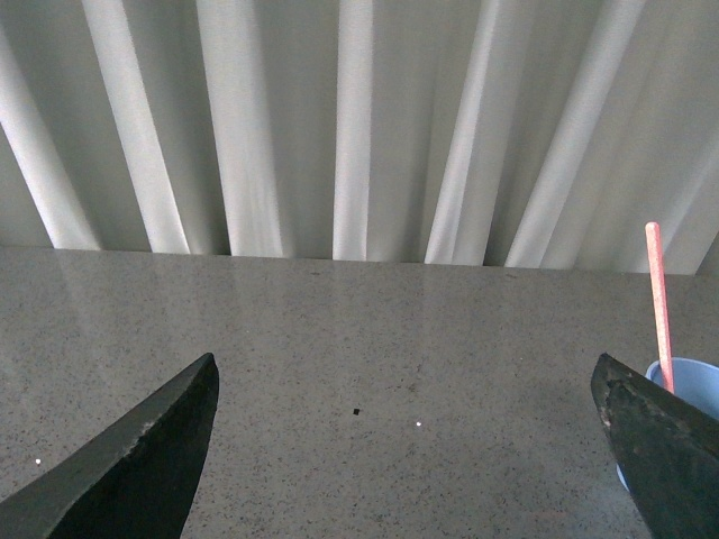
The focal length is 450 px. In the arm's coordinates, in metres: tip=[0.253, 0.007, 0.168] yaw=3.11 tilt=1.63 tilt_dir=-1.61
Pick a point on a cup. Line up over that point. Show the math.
Cup: pixel (686, 383)
Where the gripper would land: below the image
Error right in the image ≈ 0.257 m
Error up in the image ≈ 0.194 m
Image right, in the arm's axes = (cos(yaw), sin(yaw)) = (cos(3.11), sin(3.11)) = (-1.000, 0.032)
Image up, in the arm's axes = (-sin(yaw), cos(yaw)) = (-0.032, -1.000)
Move = error right × image right + error up × image up = 0.257 × (-1.000, 0.032) + 0.194 × (-0.032, -1.000) = (-0.263, -0.186) m
Target = tip + move = (0.253, 0.007) + (-0.263, -0.186) = (-0.010, -0.179) m
Length of the move = √((-0.263)² + (-0.186)²) = 0.322 m
Lined up before moving (within 0.02 m)? 0.322 ≥ 0.02, so no
